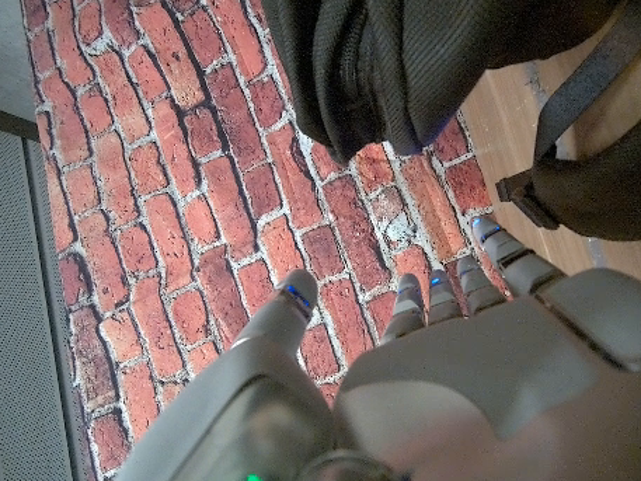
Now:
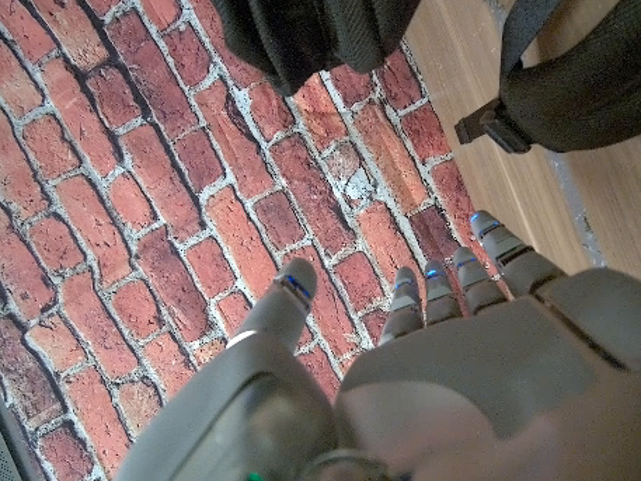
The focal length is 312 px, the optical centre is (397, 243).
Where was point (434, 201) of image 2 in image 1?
[470, 251]
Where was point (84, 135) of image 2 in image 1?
[175, 161]
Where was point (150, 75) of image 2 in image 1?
[234, 116]
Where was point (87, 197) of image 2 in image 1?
[168, 212]
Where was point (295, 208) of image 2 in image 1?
[338, 242]
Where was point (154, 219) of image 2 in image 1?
[217, 238]
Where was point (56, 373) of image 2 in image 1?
[116, 363]
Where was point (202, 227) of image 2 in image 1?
[255, 250]
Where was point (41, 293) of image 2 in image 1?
[118, 290]
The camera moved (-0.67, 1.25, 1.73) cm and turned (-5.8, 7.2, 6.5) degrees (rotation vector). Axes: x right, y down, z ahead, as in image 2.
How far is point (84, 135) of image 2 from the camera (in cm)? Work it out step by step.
Same point in image 1: (175, 161)
Lens distortion: small, but non-square pixels can throw off triangulation
Depth by eye ≈ 50.7 cm
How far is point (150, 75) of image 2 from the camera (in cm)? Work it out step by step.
Same point in image 1: (234, 116)
Lens distortion: small, but non-square pixels can throw off triangulation
Depth by eye ≈ 50.2 cm
